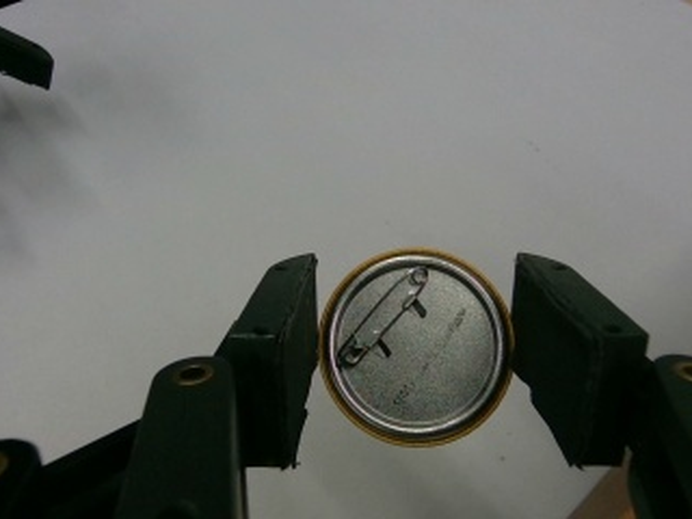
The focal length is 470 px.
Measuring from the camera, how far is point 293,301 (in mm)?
80

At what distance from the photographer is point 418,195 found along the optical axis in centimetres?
23.9

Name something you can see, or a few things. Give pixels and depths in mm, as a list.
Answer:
- round pin badge (416,349): 87 mm

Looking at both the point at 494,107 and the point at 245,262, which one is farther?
the point at 494,107

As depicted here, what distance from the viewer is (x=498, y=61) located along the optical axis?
29.0 cm

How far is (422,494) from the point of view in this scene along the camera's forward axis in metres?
0.17

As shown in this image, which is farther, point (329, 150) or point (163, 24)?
point (163, 24)

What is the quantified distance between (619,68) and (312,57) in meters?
0.19

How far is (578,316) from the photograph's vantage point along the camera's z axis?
71 mm

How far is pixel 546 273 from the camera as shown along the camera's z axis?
0.09m

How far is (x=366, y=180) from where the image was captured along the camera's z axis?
9.77 inches

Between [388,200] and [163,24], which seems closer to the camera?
[388,200]

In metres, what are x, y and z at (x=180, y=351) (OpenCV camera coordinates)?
(-0.071, 0.040, 0.207)

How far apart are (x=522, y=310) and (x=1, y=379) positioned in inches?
8.80

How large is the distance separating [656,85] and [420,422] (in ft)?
0.92

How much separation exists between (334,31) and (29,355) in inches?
10.41

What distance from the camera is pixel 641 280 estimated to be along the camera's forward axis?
0.653 feet

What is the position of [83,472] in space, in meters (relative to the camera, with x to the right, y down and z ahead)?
(-0.034, 0.027, 0.062)
